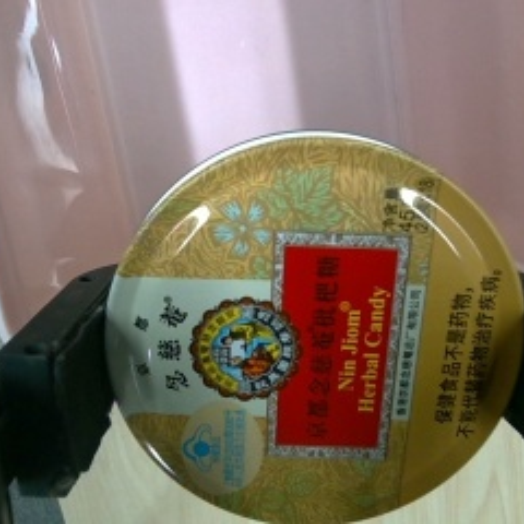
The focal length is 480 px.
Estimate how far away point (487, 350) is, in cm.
7.0
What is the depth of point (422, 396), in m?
0.071
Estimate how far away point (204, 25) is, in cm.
22.5
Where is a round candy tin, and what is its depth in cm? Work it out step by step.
Pixel: (315, 328)
Opposite edges: (108, 327), (522, 327)
Span in the image = 522 - 108 = 414 px
Physical span: about 6.1 cm
Distance = focal length * physical span / span in the image = 480 * 6.1 / 414 = 7.1 cm
